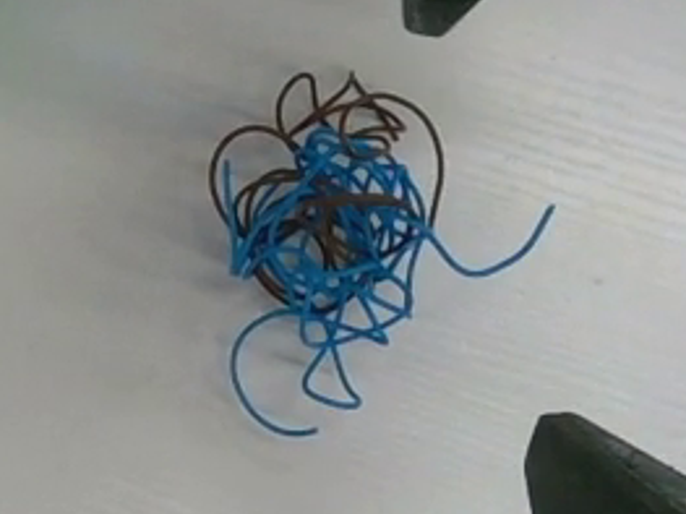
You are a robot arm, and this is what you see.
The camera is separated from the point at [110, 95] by 37.4 centimeters.
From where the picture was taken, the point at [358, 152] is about 35.2 centimeters away.
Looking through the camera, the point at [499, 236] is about 37.7 centimeters away.
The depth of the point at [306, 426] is 36.8 centimeters.
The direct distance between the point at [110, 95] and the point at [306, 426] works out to 12.8 centimeters.
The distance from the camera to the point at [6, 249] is 36.7 centimeters.
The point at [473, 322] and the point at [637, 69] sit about 9.9 centimeters from each other.
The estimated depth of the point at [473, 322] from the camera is 37.4 centimeters.
